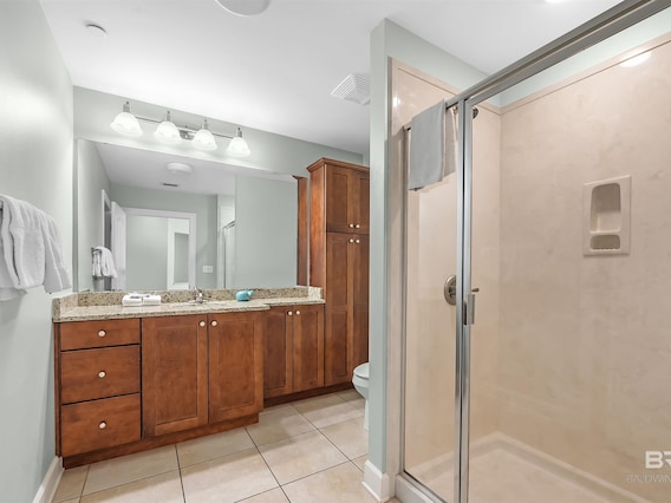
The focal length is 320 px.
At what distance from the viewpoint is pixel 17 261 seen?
3.64ft

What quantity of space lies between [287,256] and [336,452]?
1.71 metres

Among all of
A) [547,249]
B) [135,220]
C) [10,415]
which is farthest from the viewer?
[135,220]

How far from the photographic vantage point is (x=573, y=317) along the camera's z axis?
1.80 m

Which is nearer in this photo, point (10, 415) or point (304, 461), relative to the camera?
point (10, 415)

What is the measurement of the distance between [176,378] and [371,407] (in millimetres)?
1285

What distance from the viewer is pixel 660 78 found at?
1473mm

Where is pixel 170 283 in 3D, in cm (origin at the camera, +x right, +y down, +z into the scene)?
(-133, 26, 267)

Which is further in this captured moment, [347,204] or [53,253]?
[347,204]

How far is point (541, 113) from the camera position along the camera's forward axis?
191 cm

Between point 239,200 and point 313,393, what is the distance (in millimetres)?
1881

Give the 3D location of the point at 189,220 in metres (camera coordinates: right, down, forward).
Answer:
(-1.23, -0.27, 2.79)

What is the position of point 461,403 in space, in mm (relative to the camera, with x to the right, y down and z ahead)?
(598, 720, 1521)

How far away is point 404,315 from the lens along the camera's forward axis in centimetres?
172

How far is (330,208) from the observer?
293cm

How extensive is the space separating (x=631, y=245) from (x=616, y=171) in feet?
1.26

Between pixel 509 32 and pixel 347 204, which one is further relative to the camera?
pixel 347 204

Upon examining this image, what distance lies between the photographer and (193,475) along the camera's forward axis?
1.85 meters

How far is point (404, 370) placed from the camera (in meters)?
1.71

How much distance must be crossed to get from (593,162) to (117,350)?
9.57 feet

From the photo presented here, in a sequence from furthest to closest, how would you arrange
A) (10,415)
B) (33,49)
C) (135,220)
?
(135,220), (33,49), (10,415)

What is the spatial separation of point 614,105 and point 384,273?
1490mm

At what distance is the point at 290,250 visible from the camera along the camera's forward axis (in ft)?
10.4
